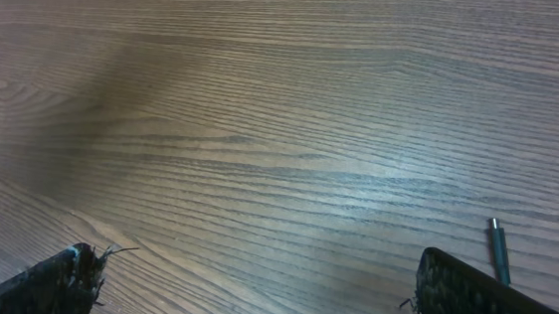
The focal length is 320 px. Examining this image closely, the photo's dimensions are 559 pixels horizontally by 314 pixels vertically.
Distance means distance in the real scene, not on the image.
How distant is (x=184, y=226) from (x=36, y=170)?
0.219 m

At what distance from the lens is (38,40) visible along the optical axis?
1.367 feet

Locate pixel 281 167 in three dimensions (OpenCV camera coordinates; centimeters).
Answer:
(0.2, 0.9, 27.9)

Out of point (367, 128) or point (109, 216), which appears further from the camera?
point (109, 216)

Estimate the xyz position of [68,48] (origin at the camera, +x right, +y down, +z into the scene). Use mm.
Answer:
(-272, -140, 395)

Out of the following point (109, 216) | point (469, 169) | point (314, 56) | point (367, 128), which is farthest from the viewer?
point (109, 216)

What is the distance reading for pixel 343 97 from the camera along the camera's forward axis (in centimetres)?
27.5

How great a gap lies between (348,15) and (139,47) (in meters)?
0.233

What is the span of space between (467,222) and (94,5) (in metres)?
0.471

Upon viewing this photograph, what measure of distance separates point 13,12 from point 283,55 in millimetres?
442

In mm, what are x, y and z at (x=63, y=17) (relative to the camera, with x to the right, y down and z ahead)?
(-291, -188, 411)

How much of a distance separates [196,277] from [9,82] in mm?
386

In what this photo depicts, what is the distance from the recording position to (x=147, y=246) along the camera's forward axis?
30.2 cm

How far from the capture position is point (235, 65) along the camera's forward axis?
0.314m

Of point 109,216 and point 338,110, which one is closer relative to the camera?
point 338,110

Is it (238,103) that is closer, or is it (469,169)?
(469,169)

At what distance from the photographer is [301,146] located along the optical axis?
0.277 metres

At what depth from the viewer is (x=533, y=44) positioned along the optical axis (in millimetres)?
242

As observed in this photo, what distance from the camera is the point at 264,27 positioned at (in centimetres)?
31.3

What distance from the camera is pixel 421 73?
261 mm

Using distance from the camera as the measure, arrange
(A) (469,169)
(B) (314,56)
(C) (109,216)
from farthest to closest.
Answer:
(C) (109,216) → (B) (314,56) → (A) (469,169)

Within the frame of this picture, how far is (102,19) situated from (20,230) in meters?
0.270

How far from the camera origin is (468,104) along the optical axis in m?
0.246
